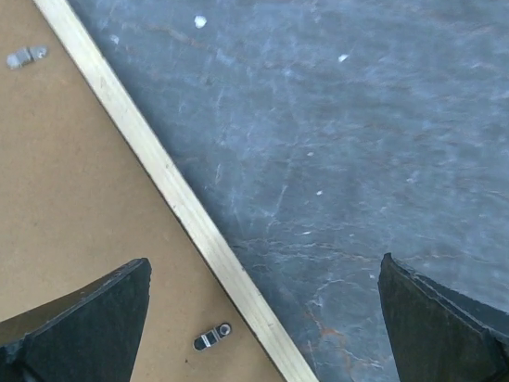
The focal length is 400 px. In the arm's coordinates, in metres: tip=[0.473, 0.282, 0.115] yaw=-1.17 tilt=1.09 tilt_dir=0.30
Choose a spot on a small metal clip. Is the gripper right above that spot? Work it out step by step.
Small metal clip: pixel (210, 337)
Where the gripper would land: (237, 277)
Gap right in the image ≈ -0.014 m
Gap up in the image ≈ -0.034 m
Image right, in the arm's axes = (cos(yaw), sin(yaw)) = (cos(-1.17), sin(-1.17)) = (0.390, -0.921)
Image up, in the arm's axes = (-sin(yaw), cos(yaw)) = (0.921, 0.390)
Move = gap right · image right + gap up · image up = -0.014 · (0.390, -0.921) + (-0.034) · (0.921, 0.390) = (-0.037, 0.000) m
Target = tip + move = (0.473, 0.282) + (-0.037, 0.000) = (0.436, 0.282) m
Distance to move = √((-0.037)² + 0.000²) = 0.037 m
Lined up (within 0.02 m)? 0.037 ≥ 0.02, so no
